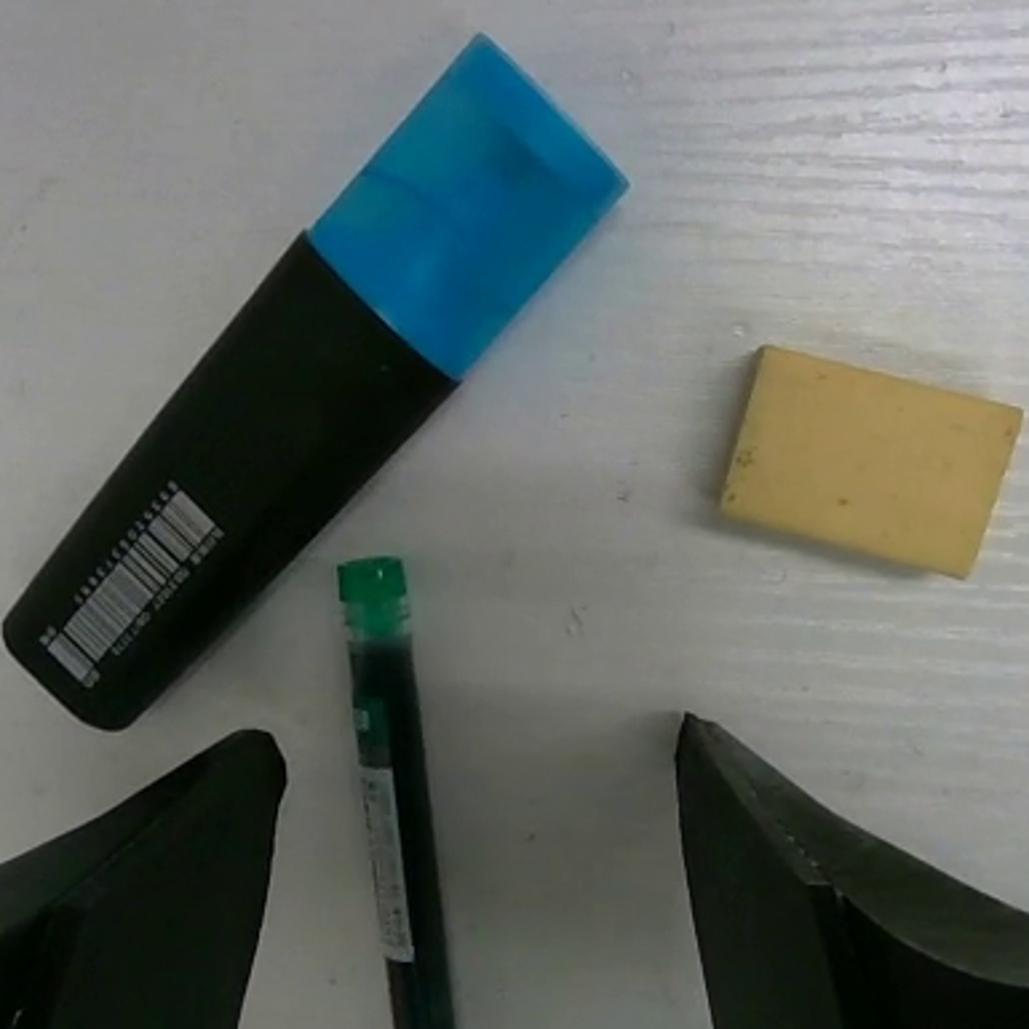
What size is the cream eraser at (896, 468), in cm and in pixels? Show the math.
True span ≈ 3.2 cm
Opposite edges: (740, 426), (998, 496)
Span in pixels = √((998 − 740)² + (496 − 426)²) = 267 px
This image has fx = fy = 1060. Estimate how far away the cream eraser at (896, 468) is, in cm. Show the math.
Depth = focal length × true span ÷ span in pixels = 1060 × 3.2 ÷ 267 = 12.7 cm
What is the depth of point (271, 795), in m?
0.14
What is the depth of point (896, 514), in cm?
12.9
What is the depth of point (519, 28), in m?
0.13
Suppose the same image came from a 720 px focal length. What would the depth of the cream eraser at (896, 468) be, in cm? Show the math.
Depth = focal length × true span ÷ span in pixels = 720 × 3.2 ÷ 267 = 8.6 cm
